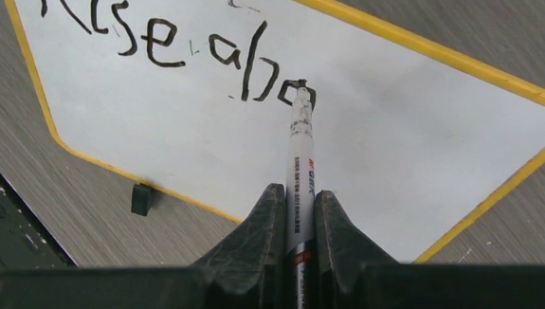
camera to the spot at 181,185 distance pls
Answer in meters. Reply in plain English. Relative to the camera, the spot at 181,185 sits at a depth of 0.328 m.
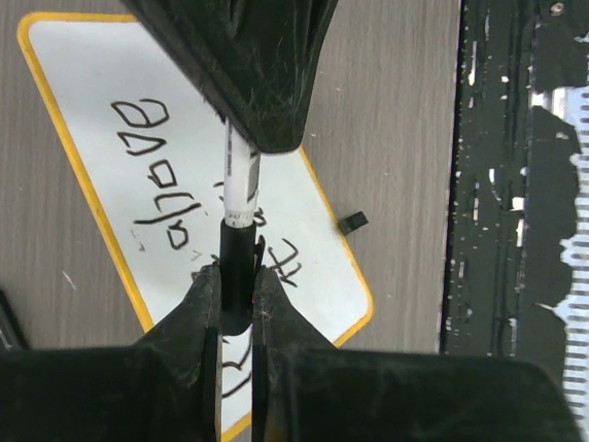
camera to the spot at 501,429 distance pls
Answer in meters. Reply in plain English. Relative to the camera, the spot at 501,429 sits at a depth of 0.032 m.
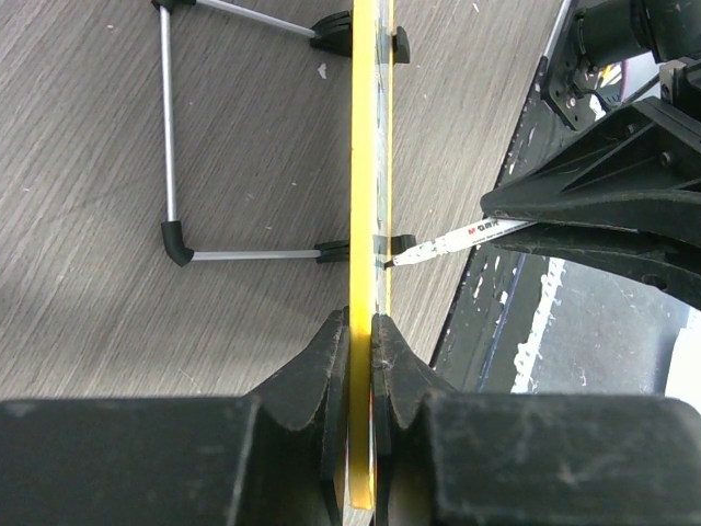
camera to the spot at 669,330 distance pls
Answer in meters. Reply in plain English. Relative to the camera, the spot at 669,330 sits at a depth of 0.652 m.
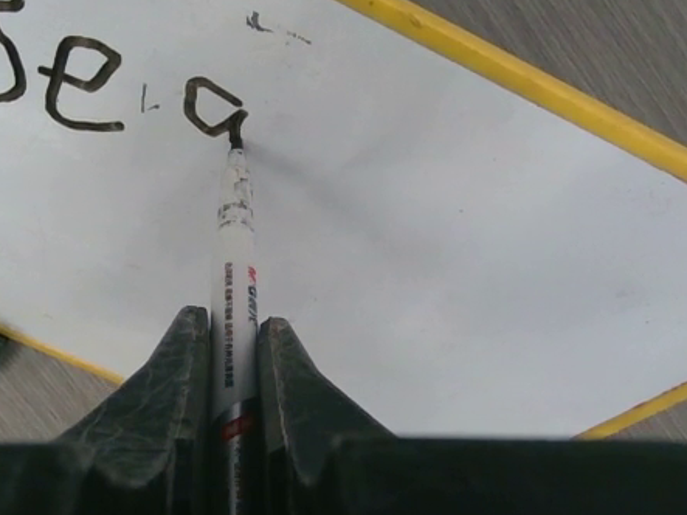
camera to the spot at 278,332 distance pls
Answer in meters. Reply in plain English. Relative to the camera, the spot at 278,332 sits at a depth of 0.130 m.
